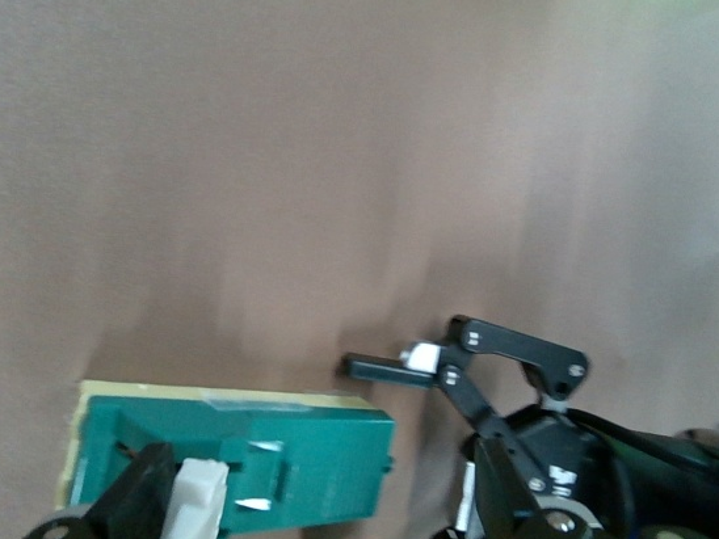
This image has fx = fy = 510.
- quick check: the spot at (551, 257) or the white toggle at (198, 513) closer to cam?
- The white toggle at (198, 513)
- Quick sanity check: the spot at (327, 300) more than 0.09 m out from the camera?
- Yes
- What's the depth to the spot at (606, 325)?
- 0.344 m
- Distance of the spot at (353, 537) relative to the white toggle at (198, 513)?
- 0.143 m
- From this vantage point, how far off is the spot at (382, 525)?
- 0.260 m
